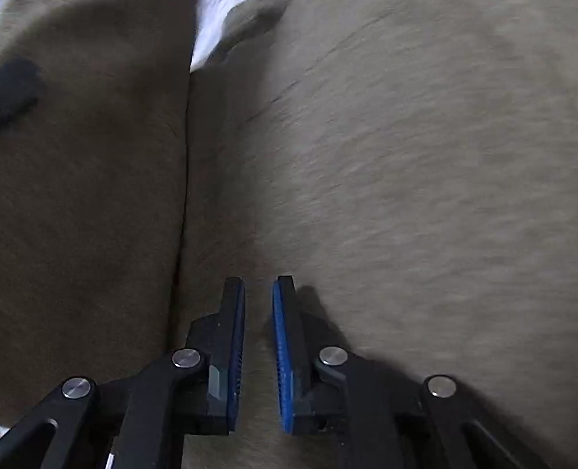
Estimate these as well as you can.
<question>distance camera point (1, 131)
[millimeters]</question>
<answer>85 millimeters</answer>
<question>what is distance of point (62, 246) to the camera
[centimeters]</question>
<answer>11.5 centimeters</answer>
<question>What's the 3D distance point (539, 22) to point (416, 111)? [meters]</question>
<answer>0.049 meters</answer>
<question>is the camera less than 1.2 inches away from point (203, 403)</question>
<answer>no</answer>
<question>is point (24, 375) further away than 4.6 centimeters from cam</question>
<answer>yes</answer>
